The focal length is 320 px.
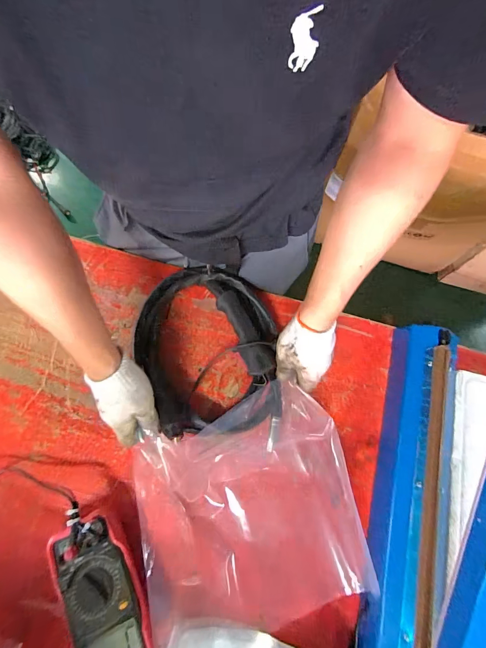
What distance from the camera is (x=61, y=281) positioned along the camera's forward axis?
361 mm

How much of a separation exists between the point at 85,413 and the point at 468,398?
0.610 meters

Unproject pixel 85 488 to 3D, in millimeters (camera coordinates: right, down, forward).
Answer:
(-243, 254, 492)

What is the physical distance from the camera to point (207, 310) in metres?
0.586

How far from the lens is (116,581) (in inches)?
16.77

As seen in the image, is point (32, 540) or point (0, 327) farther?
point (0, 327)

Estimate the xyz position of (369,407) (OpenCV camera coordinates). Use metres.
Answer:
(0.215, 0.143, 0.544)

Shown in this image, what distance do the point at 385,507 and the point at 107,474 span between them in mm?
421

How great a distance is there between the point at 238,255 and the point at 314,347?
173mm

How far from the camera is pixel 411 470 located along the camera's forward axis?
447 millimetres

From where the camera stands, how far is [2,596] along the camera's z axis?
1.416ft

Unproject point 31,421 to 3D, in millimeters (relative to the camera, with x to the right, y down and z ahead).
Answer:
(-348, 160, 525)

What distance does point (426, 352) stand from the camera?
19.42 inches

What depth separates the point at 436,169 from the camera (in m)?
0.318

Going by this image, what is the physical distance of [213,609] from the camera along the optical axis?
448 mm

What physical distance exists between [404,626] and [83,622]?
39.8 centimetres

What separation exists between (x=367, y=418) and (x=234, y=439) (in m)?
0.225

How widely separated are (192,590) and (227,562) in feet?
0.201

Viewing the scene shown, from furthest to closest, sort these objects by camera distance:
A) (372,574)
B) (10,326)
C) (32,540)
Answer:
(10,326) > (32,540) > (372,574)

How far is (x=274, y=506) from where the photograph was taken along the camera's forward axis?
50.1 centimetres

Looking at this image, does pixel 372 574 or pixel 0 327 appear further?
pixel 0 327

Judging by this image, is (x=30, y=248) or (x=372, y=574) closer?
(x=30, y=248)

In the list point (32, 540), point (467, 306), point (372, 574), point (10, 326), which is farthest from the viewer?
point (467, 306)
